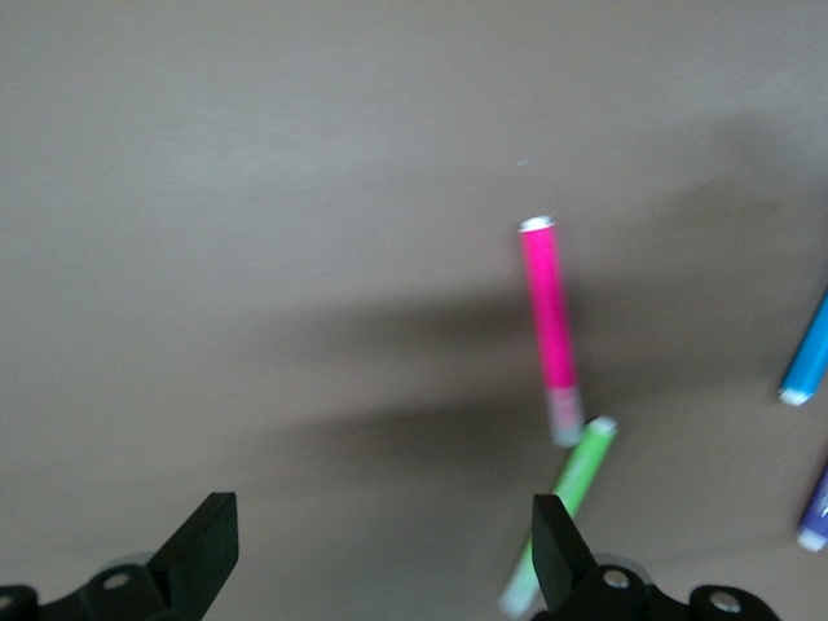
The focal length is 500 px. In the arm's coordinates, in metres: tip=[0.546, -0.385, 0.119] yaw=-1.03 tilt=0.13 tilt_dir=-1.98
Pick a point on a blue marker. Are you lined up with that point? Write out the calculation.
Blue marker: at (800, 382)
Going straight down, the gripper lands at: (383, 387)
Gap right in the image ~ 0.244 m
Gap up in the image ~ -0.007 m
Image right, in the arm's axes = (cos(yaw), sin(yaw)) = (cos(-1.03), sin(-1.03)) = (0.515, -0.857)
Image up, in the arm's axes = (-sin(yaw), cos(yaw)) = (0.857, 0.515)
Move = gap right * image right + gap up * image up = 0.244 * (0.515, -0.857) + (-0.007) * (0.857, 0.515) = (0.120, -0.213) m
New position = tip + move = (0.546, -0.385) + (0.120, -0.213) = (0.666, -0.598) m
Distance to move = sqrt(0.120**2 + (-0.213)**2) = 0.244 m
Lined up (within 0.02 m)? 0.244 >= 0.02, so no
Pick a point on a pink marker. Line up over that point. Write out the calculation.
Pink marker: at (556, 348)
Going straight down, the gripper lands at: (383, 387)
Gap right in the image ~ 0.096 m
Gap up in the image ~ 0.020 m
Image right, in the arm's axes = (cos(yaw), sin(yaw)) = (cos(-1.03), sin(-1.03)) = (0.515, -0.857)
Image up, in the arm's axes = (-sin(yaw), cos(yaw)) = (0.857, 0.515)
Move = gap right * image right + gap up * image up = 0.096 * (0.515, -0.857) + 0.020 * (0.857, 0.515) = (0.067, -0.072) m
New position = tip + move = (0.546, -0.385) + (0.067, -0.072) = (0.613, -0.457) m
Distance to move = sqrt(0.067**2 + (-0.072)**2) = 0.098 m
Lined up already (within 0.02 m)? 0.098 >= 0.02, so no
